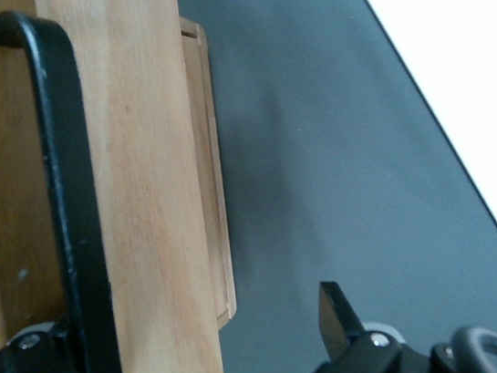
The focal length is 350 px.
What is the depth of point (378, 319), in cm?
34.2
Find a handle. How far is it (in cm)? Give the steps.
Pixel: (44, 41)
Opposite edges: (16, 12), (119, 356)
Size in the image = √((119 − 16)² + (356 − 12)²) = 359 px
Physical size ≈ 11.3 cm
Distance = focal length × physical size / size in the image = 350 × 11.3 / 359 = 11.0 cm
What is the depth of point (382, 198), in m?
0.323
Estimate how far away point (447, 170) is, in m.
0.291
